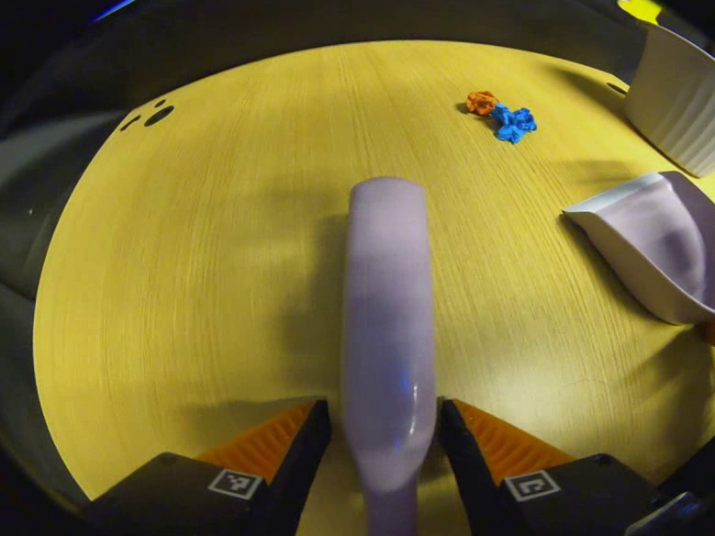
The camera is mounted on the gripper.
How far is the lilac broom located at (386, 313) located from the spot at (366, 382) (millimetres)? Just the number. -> 32
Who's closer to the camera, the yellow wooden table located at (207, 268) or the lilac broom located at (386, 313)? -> lilac broom
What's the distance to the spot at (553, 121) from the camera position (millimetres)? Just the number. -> 232
